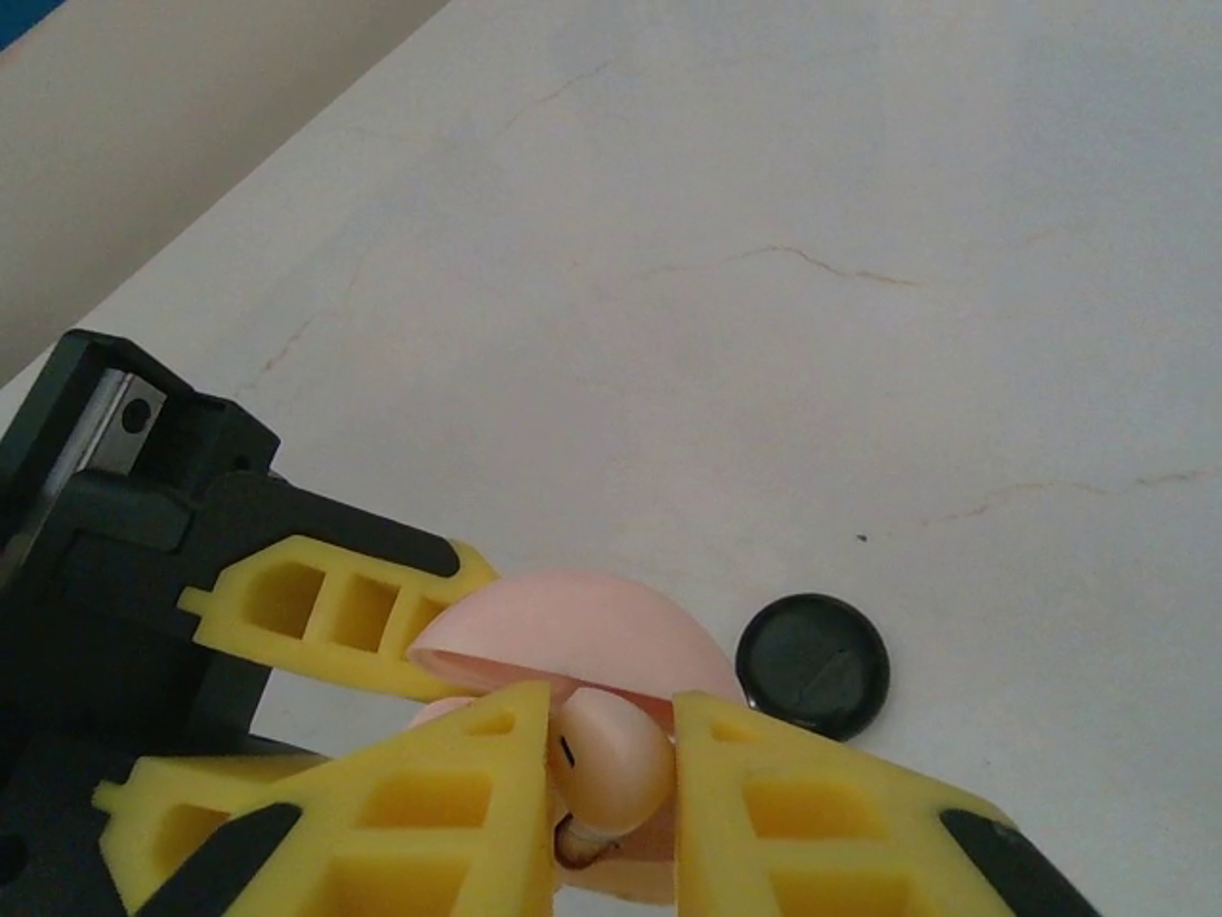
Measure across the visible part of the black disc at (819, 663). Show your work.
Physical size ≈ 4.8 cm
Edges: (744, 634), (886, 689)
Size in the image = √((886 − 744)² + (689 − 634)²) = 152 px
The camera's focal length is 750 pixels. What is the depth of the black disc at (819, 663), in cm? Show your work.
Depth = focal length × physical size ÷ size in the image = 750 × 4.8 ÷ 152 = 23.7 cm
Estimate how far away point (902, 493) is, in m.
0.277
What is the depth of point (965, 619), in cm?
24.9
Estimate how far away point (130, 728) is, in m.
0.123
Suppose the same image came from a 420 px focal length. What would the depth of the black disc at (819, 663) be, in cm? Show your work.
Depth = focal length × physical size ÷ size in the image = 420 × 4.8 ÷ 152 = 13.3 cm
